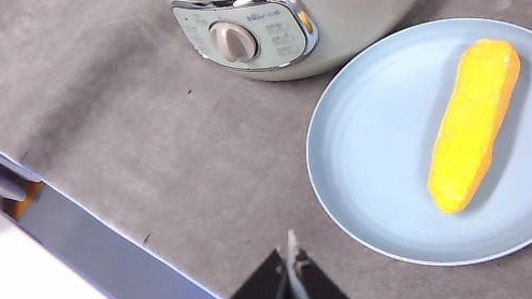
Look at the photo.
Reading the photo left to right like a line of English text, do you come to the yellow corn before or after the photo's centre?
Answer: After.
Splitting the photo down the middle, which half would be wrong to throw away if the yellow corn is needed, right or left?
Answer: Right.
